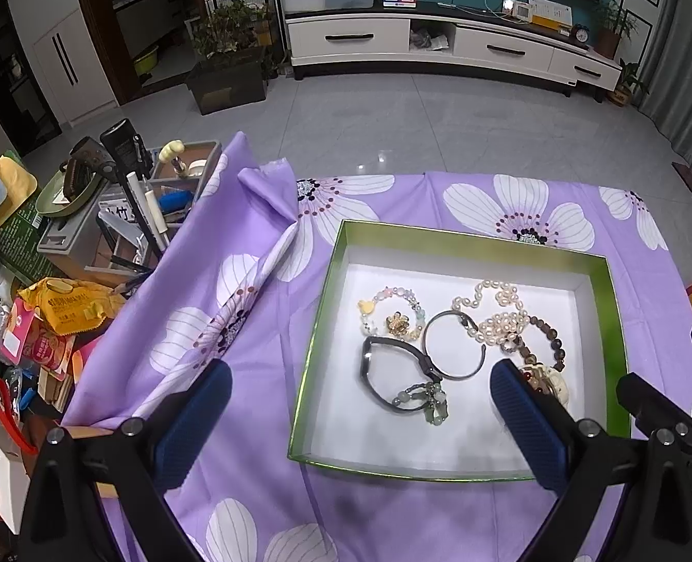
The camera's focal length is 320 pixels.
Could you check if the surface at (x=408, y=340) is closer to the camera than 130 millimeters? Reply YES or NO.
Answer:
NO
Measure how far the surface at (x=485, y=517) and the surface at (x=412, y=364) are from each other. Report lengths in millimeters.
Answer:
My estimate is 168 millimeters.
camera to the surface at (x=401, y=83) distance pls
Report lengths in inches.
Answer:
Its depth is about 53.6 inches.
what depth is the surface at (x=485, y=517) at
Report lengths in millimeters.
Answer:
It's roughly 203 millimeters from the lens.
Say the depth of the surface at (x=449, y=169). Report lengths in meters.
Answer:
Around 1.026 meters.
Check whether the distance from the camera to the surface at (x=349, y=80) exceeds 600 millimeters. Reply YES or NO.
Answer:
YES
